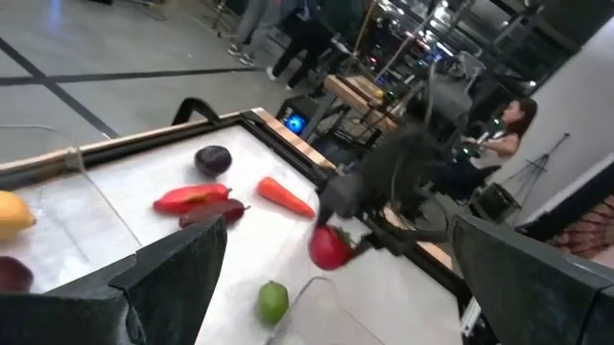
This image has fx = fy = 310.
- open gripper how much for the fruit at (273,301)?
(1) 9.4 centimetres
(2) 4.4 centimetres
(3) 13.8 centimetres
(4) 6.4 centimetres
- 2
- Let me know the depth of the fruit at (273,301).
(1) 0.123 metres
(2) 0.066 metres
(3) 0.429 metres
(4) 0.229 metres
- 3
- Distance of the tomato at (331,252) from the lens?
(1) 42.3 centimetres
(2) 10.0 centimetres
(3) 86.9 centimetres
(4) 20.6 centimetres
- 1
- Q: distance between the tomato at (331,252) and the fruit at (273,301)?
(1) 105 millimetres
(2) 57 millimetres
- 1
